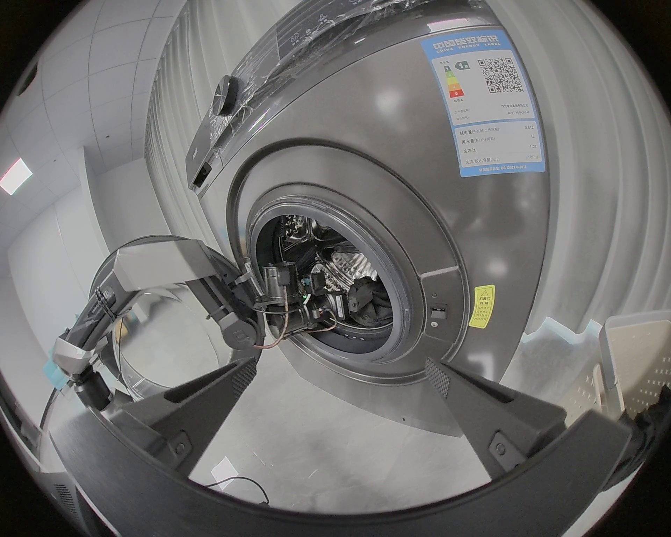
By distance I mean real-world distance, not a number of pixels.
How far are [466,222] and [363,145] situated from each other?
0.353ft

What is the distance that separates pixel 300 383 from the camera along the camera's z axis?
65.5cm

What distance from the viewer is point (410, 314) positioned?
211 millimetres

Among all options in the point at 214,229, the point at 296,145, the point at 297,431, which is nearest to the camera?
the point at 296,145

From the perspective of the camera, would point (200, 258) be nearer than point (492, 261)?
No

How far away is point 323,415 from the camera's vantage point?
19.95 inches

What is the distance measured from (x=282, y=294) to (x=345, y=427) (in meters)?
0.499

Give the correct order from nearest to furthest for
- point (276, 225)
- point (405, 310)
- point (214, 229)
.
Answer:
point (405, 310)
point (276, 225)
point (214, 229)

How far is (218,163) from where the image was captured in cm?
25.3

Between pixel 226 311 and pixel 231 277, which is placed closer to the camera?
pixel 226 311

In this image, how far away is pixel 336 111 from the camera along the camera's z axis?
0.426 ft

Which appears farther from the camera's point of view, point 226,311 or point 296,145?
point 226,311

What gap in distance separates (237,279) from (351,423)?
1.789 ft

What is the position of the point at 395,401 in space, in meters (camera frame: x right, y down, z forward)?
(0.136, 0.304, 0.344)

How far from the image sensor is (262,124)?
0.171m

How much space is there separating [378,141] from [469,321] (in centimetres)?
19.7

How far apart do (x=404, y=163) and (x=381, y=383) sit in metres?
0.383

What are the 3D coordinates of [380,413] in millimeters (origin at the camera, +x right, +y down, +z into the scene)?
(131, 430, 438)

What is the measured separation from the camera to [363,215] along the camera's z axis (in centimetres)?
18.5

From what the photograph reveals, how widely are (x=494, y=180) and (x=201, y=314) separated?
0.465 m

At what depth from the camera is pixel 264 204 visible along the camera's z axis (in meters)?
0.261

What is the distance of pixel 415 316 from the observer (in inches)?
8.25

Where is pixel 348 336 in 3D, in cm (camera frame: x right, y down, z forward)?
(3.0, 15.9, 40.4)
